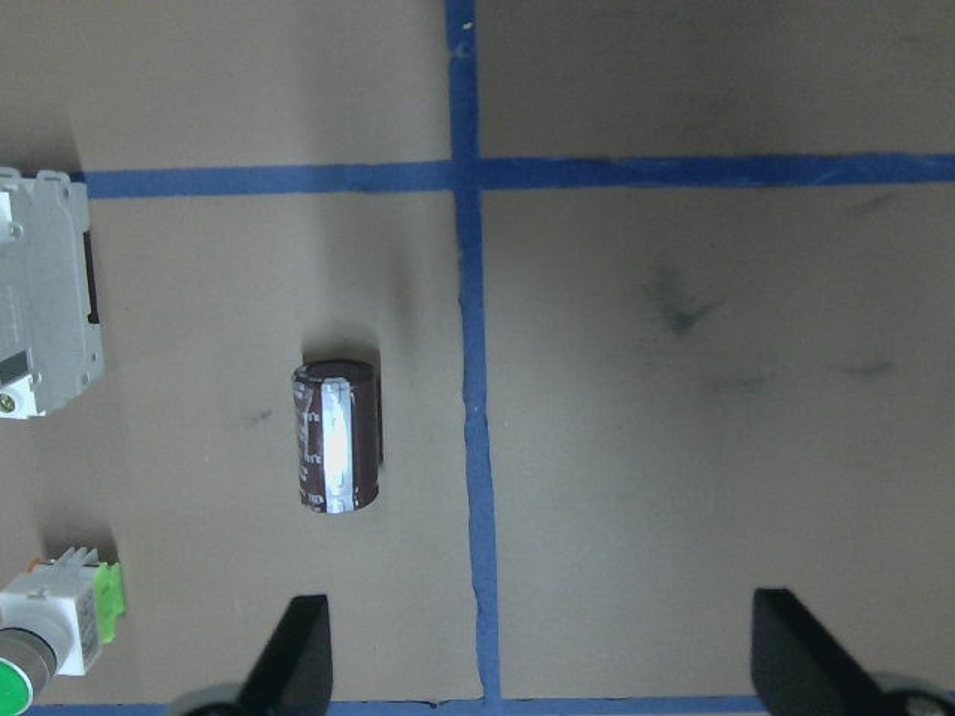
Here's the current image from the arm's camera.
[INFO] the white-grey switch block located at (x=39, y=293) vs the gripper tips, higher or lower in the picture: higher
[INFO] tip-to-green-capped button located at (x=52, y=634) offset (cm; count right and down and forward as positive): (-17.3, +5.5, +9.1)
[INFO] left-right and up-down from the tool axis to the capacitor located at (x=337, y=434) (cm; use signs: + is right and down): (-6.2, -2.3)
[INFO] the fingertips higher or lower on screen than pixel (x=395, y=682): higher
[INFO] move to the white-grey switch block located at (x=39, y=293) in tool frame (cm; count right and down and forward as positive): (-15.6, -7.2, +7.1)
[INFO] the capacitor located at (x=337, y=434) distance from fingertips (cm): 10.6
